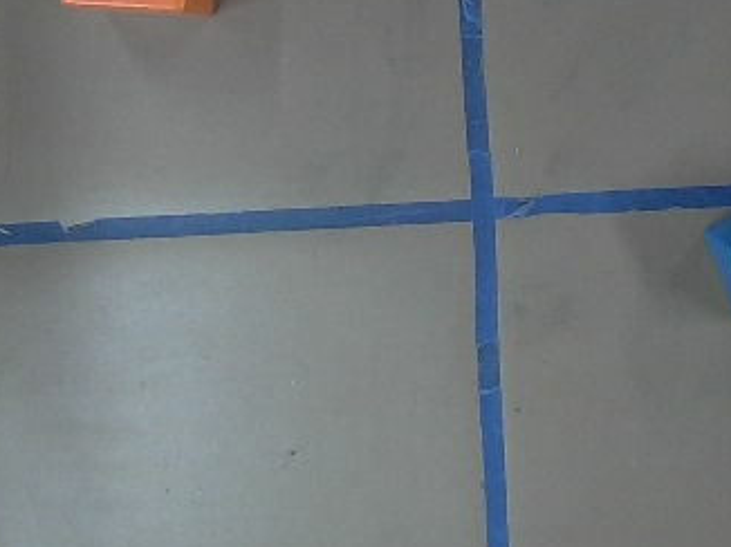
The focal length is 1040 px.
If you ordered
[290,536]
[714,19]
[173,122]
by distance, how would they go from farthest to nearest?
[290,536], [173,122], [714,19]

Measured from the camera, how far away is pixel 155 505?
1.658 feet

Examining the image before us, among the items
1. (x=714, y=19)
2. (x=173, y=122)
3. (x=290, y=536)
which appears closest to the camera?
(x=714, y=19)

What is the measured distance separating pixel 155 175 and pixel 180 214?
0.79 inches

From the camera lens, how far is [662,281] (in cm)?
46.3

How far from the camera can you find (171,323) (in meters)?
0.488

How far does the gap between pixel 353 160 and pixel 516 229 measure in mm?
80

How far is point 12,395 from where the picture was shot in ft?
1.645

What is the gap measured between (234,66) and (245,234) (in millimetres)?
75

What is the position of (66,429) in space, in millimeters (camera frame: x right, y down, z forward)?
(-138, 72, 502)

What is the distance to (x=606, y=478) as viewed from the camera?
0.483 m

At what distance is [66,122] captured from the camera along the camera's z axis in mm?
475

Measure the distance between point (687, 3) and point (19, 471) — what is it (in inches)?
14.68

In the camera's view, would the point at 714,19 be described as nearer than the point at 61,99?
Yes

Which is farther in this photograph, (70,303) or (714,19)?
(70,303)

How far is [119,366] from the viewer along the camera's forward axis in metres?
0.494

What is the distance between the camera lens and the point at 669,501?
0.482 metres

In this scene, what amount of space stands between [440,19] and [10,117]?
0.196 m

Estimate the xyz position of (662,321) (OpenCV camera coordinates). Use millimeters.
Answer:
(135, 22, 467)

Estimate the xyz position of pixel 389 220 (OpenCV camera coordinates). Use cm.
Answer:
(1.1, -2.4, 47.0)

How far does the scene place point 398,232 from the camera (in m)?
0.470

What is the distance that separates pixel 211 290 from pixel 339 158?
84mm

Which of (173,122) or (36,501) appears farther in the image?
(36,501)
